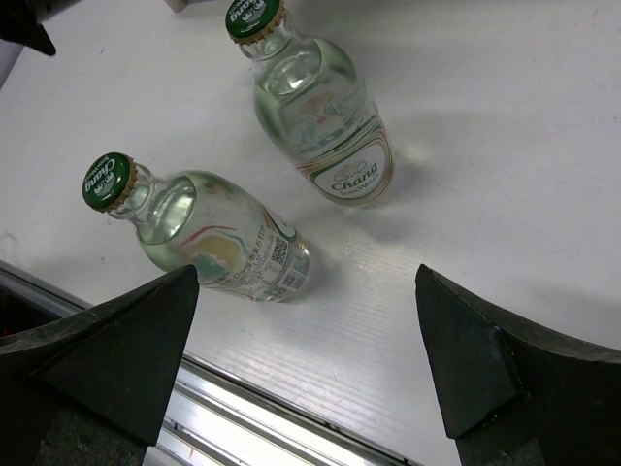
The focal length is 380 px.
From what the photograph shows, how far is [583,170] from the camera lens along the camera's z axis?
0.803 feet

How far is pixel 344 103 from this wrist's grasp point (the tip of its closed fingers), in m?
0.099

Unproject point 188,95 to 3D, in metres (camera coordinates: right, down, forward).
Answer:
(-0.145, -0.151, 0.423)

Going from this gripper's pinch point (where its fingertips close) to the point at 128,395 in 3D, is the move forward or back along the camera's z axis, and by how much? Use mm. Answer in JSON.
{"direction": "back", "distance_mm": 52}

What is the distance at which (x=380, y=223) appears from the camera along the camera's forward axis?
0.288 metres

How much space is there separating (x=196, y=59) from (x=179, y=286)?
1.272 ft

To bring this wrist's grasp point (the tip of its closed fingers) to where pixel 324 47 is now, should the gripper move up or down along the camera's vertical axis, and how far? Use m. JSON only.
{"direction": "up", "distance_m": 0.108}

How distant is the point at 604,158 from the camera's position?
0.242 metres

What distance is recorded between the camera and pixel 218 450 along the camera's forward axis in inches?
10.99

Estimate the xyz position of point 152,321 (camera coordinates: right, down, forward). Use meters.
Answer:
(-0.048, 0.026, 0.110)

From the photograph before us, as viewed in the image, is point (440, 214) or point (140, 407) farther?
point (440, 214)

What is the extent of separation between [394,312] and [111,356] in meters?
0.203

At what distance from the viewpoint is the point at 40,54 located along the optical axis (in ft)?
1.969

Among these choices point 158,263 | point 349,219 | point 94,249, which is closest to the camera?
point 158,263

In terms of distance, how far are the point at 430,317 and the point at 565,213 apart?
168 millimetres

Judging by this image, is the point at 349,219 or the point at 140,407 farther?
the point at 349,219

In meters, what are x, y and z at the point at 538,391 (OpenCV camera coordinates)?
(0.039, 0.028, 0.066)

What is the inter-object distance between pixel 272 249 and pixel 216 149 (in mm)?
188

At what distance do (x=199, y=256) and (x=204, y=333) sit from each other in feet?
0.482

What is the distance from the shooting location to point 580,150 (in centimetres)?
24.9

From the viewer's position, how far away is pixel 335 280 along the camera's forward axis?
0.944 feet

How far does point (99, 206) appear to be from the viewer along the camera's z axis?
0.532 ft

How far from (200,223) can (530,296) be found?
20.0 centimetres

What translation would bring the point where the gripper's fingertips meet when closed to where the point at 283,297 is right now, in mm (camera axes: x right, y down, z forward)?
(-20, 30, 132)

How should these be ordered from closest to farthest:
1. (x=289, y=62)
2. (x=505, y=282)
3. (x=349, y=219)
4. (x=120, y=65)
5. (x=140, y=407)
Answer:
1. (x=140, y=407)
2. (x=289, y=62)
3. (x=505, y=282)
4. (x=349, y=219)
5. (x=120, y=65)

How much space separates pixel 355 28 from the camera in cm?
35.9

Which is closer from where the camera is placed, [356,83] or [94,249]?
[356,83]
